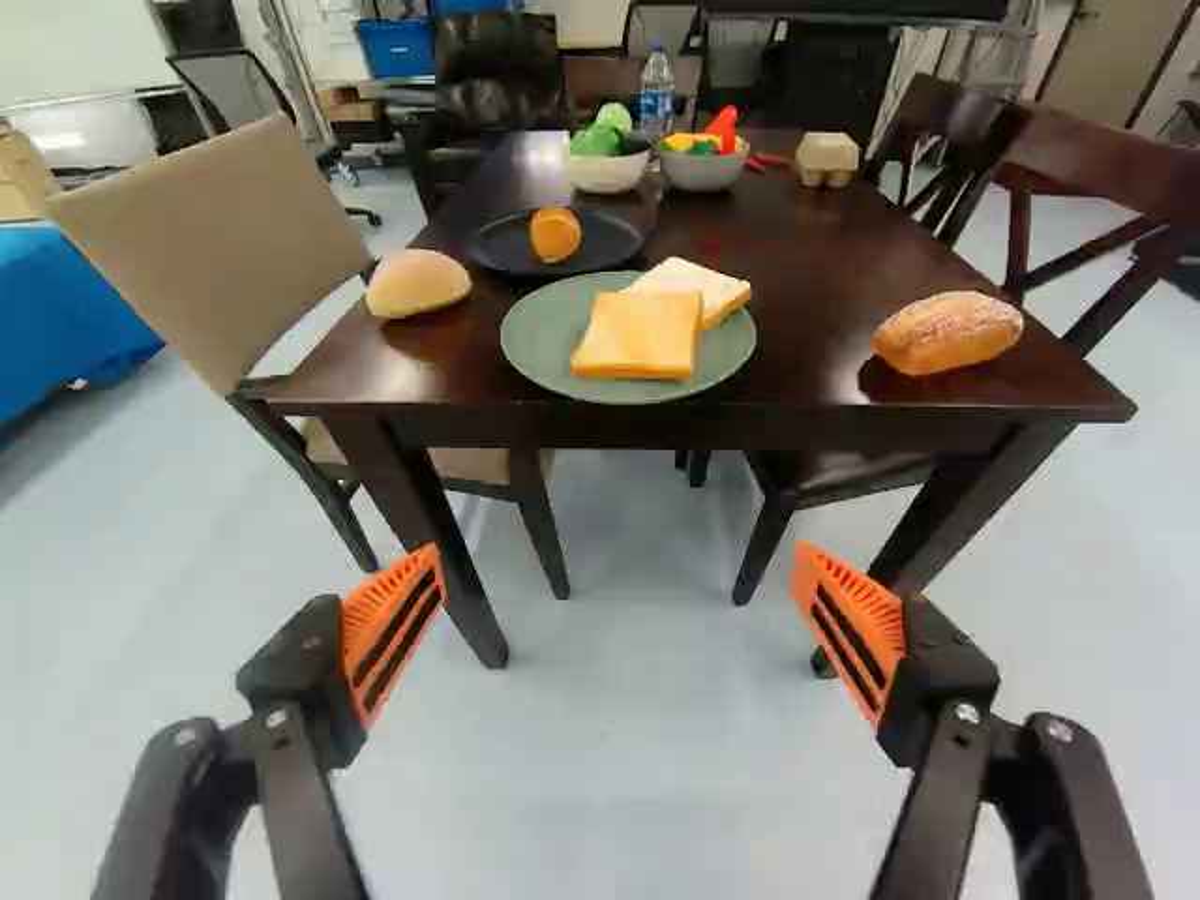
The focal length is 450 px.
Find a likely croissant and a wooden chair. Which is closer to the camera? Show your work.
Likely croissant: at (951, 332), depth ≈ 39.2 cm
Wooden chair: at (1105, 167), depth ≈ 59.6 cm
Comparison: 39.2 < 59.6
Answer: likely croissant
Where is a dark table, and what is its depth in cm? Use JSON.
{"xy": [807, 282], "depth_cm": 56.4}
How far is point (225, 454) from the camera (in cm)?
139.9
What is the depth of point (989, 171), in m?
0.77
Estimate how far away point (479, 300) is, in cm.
53.3
